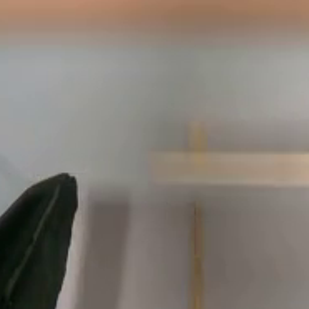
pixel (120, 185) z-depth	40.8 cm
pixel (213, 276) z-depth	55.3 cm
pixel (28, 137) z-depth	34.6 cm
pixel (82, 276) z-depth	45.0 cm
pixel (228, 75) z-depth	26.2 cm
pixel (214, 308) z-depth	54.0 cm
